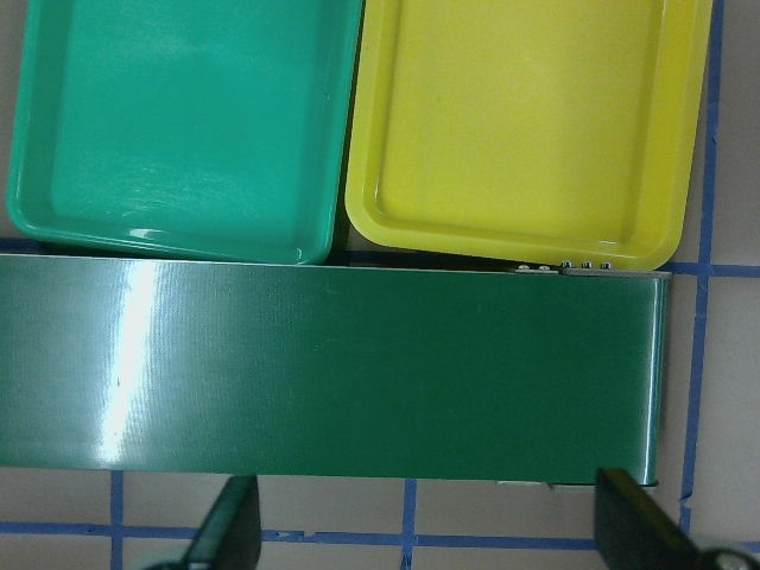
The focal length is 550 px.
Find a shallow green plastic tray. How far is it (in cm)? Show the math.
Pixel: (181, 124)
Edges: (18, 103), (343, 135)
Size in the image = √((343 − 18)² + (135 − 103)²) = 327 px
Actual size ≈ 24.7 cm
Depth = focal length × actual size ÷ size in the image = 550 × 24.7 ÷ 327 = 41.5 cm
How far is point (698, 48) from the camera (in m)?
0.42
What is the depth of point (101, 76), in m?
0.44
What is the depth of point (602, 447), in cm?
39.1
